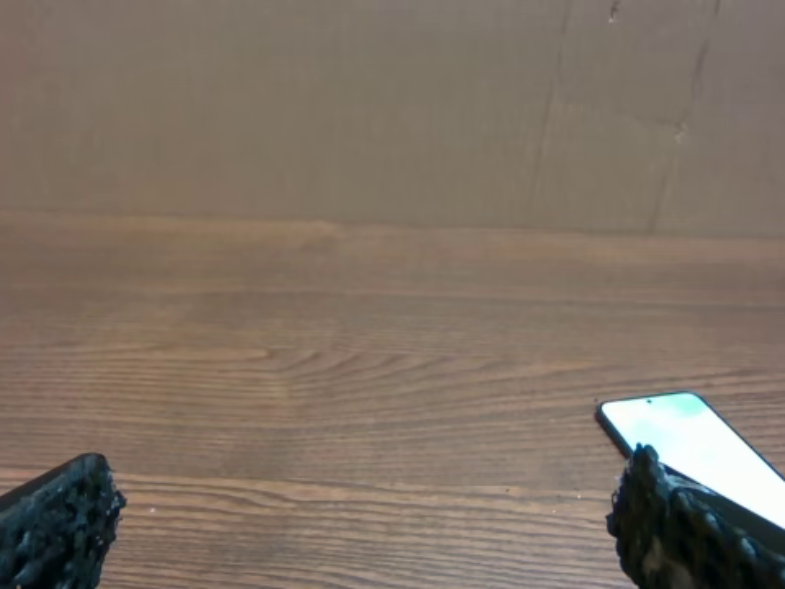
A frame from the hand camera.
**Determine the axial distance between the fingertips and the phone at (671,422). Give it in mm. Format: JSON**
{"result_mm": 193}

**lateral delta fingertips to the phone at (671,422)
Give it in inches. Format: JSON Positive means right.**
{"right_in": 7.3}

